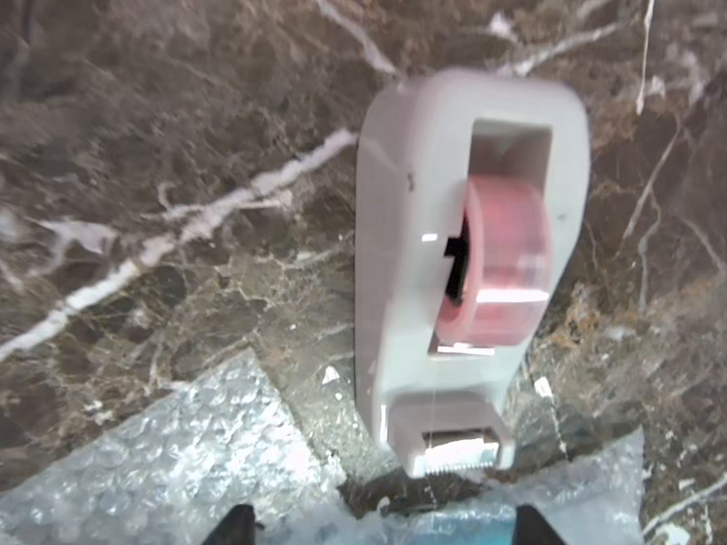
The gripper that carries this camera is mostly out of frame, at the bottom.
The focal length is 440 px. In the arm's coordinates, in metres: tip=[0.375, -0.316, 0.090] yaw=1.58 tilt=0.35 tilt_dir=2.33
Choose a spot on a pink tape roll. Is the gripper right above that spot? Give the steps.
Pink tape roll: pixel (493, 315)
Where the gripper would land: (331, 376)
Gap right in the picture ~ 0.036 m
Gap up in the picture ~ 0.036 m
Picture right, in the arm's axes = (cos(yaw), sin(yaw)) = (cos(1.58), sin(1.58)) = (-0.009, 1.000)
Picture up, in the arm's axes = (-sin(yaw), cos(yaw)) = (-1.000, -0.009)
Move = gap right * picture right + gap up * picture up = 0.036 * (-0.009, 1.000) + 0.036 * (-1.000, -0.009) = (-0.036, 0.036) m
New position = tip + move = (0.375, -0.316) + (-0.036, 0.036) = (0.339, -0.280) m
Length of the move = sqrt((-0.036)**2 + 0.036**2) = 0.051 m
Lined up (within 0.02 m)? 0.051 >= 0.02, so no
